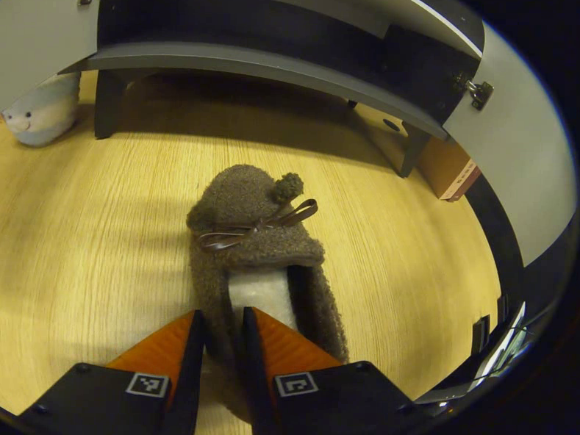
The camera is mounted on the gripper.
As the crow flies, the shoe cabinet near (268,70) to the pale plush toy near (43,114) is 28.6 centimetres.
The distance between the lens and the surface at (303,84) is 20.7 centimetres.
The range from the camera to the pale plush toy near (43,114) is 14.0 centimetres.
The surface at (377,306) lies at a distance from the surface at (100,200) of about 32.5 centimetres.
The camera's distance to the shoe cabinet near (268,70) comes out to 18.2 centimetres.
